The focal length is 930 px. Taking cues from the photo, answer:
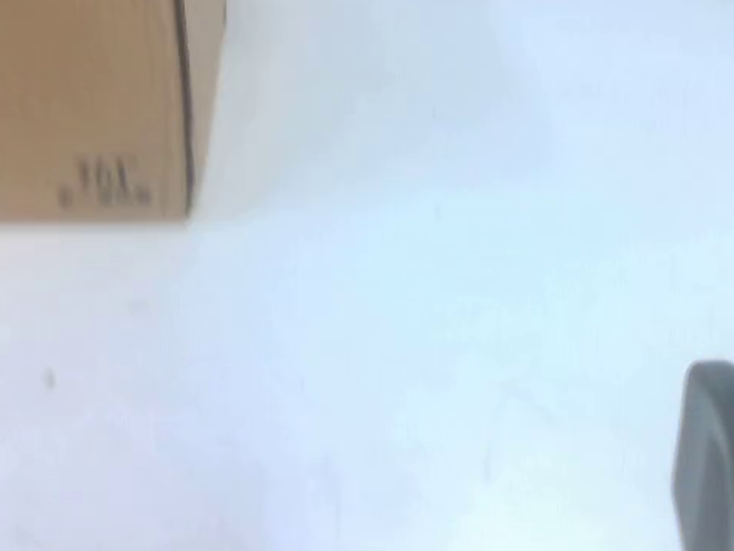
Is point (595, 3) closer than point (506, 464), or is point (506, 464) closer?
point (506, 464)

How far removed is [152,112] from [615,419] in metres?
0.204

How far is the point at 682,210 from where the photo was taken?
1.348ft

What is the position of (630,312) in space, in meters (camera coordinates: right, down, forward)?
(0.100, 0.014, 0.351)

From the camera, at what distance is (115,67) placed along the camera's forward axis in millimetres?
346

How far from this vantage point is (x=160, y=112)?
360 mm

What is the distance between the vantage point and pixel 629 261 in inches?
14.89

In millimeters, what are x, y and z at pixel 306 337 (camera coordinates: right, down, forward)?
(-22, 22, 334)

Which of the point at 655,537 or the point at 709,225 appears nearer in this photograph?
the point at 655,537

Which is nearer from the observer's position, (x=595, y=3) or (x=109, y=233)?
(x=109, y=233)

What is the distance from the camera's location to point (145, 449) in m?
0.290

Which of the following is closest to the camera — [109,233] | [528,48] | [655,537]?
[655,537]

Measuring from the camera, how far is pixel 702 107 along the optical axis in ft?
1.621

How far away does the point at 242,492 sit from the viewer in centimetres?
27.8

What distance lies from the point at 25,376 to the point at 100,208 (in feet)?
0.295

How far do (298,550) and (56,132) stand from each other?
191mm

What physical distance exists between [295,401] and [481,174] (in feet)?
0.553

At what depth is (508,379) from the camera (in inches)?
12.59

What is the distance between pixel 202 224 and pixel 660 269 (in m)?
0.188

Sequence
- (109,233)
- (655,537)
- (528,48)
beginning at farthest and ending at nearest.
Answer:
(528,48), (109,233), (655,537)

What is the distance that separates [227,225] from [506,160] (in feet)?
0.457

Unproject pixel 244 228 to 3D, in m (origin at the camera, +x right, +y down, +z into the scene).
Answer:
(-0.051, -0.019, 0.387)

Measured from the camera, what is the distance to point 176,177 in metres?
0.378
